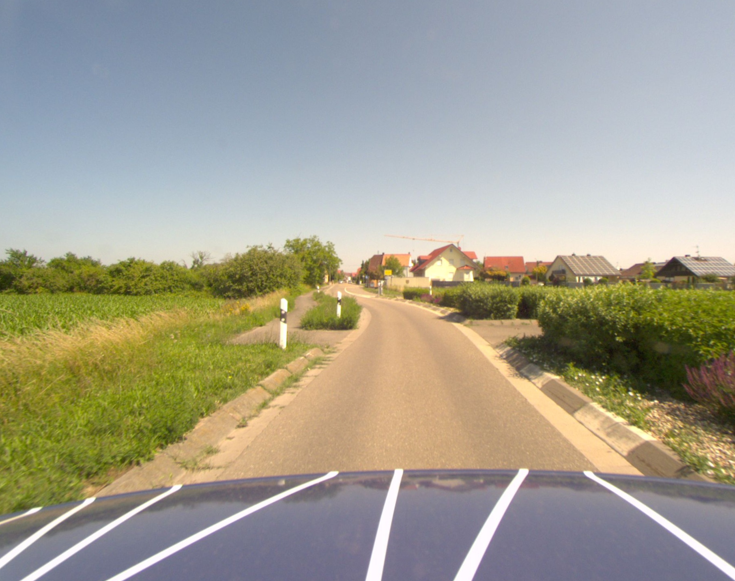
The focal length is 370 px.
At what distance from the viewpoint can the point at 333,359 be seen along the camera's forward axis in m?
8.24

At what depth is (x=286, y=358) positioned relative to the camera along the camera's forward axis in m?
7.46

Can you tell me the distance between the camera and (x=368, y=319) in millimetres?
16543

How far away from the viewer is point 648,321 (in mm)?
4814

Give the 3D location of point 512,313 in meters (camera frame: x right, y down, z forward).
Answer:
(5.14, 0.80, 12.56)

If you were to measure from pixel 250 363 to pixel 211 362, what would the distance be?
73 centimetres

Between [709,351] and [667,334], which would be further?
[667,334]

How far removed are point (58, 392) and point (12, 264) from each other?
74266 mm

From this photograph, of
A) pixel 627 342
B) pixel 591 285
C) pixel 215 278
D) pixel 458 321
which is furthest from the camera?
pixel 591 285

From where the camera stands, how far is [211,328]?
11.5 meters

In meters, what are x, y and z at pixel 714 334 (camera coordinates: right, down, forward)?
(4.22, 0.53, 4.11)

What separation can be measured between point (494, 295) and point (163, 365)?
10.1 meters

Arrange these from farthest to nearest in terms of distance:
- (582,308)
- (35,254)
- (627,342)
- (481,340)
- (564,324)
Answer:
(35,254) → (481,340) → (564,324) → (582,308) → (627,342)

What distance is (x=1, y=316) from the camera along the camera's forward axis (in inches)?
902

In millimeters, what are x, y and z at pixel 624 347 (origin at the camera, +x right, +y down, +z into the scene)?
(3739, 818, 5047)

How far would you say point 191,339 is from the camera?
10061 millimetres

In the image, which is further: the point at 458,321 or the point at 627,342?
the point at 458,321

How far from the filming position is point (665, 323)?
4700 millimetres

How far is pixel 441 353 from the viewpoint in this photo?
332 inches

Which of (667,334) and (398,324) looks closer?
(667,334)

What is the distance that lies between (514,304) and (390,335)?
15.0 feet

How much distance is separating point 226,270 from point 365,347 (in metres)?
41.5

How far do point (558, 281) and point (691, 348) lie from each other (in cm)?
7870
